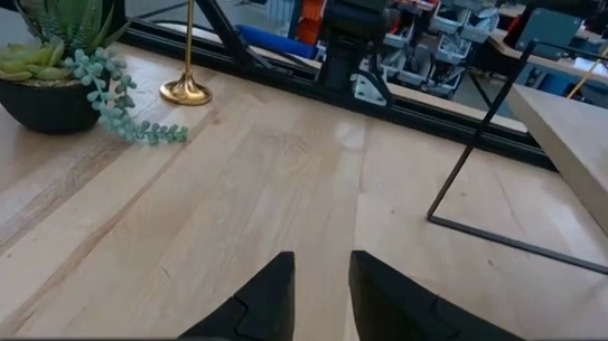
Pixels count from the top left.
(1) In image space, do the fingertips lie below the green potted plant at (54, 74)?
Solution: yes
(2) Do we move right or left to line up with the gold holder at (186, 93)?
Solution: left
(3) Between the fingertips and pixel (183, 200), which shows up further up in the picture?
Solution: pixel (183, 200)
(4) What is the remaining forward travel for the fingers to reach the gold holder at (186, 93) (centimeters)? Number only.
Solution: 39.3
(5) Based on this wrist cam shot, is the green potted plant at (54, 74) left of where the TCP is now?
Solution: yes
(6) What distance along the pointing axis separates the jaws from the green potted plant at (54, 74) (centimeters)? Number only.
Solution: 23.6
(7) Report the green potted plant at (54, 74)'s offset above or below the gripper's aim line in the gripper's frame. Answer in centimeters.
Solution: up: 5.3
